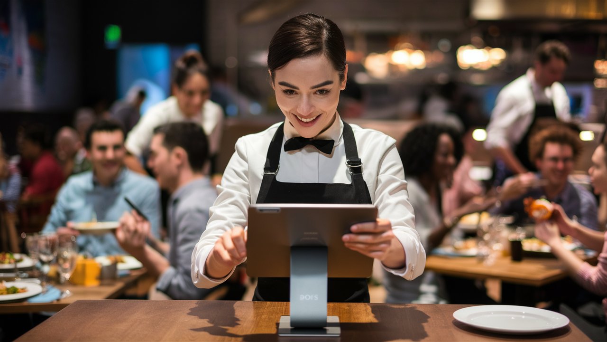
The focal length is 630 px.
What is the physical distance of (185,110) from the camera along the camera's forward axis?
15.2ft

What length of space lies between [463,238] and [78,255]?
269 centimetres

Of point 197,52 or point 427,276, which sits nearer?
point 427,276

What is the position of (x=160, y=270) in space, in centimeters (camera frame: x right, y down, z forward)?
(-65, 45, 287)

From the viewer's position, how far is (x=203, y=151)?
10.9ft

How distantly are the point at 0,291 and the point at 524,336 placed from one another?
5.93 ft

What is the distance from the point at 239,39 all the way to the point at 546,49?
6738mm

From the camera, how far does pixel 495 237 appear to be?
10.8 ft

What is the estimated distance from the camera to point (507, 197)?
3.77 m

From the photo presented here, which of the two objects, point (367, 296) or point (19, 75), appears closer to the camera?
point (367, 296)

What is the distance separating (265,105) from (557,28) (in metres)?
4.73

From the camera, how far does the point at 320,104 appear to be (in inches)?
65.8

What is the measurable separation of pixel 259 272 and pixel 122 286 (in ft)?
4.37

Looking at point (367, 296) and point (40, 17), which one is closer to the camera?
point (367, 296)

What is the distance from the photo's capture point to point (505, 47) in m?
9.89

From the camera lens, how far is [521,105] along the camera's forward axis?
504cm

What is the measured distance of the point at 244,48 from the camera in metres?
10.8

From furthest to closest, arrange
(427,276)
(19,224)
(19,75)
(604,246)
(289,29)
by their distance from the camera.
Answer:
(19,75)
(19,224)
(427,276)
(604,246)
(289,29)

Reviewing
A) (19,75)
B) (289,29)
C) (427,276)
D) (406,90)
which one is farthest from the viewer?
(406,90)

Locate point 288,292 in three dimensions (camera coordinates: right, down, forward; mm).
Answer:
(-44, 354, 1840)

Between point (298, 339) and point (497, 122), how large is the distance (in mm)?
4096

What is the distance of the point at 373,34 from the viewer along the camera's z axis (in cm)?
1080

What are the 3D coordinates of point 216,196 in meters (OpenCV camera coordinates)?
(-0.42, 0.12, 3.01)
